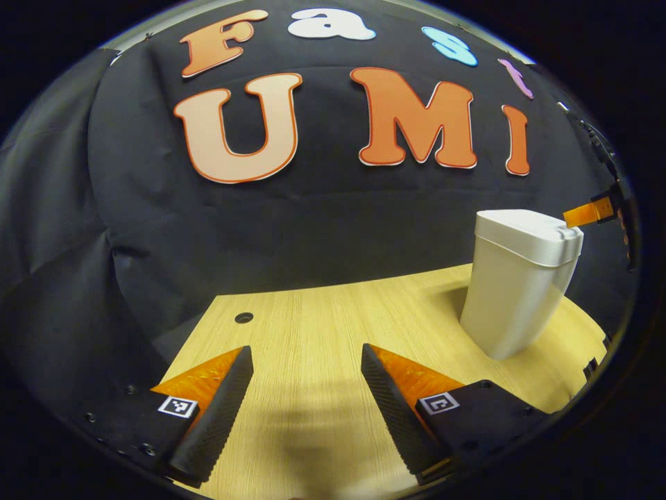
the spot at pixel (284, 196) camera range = 15.5 inches.
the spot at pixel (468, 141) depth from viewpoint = 14.3 inches.
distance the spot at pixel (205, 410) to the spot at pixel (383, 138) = 18.3 inches.
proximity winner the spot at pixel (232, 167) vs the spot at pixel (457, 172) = The spot at pixel (232, 167).
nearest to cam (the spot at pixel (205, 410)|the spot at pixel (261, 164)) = The spot at pixel (205, 410).
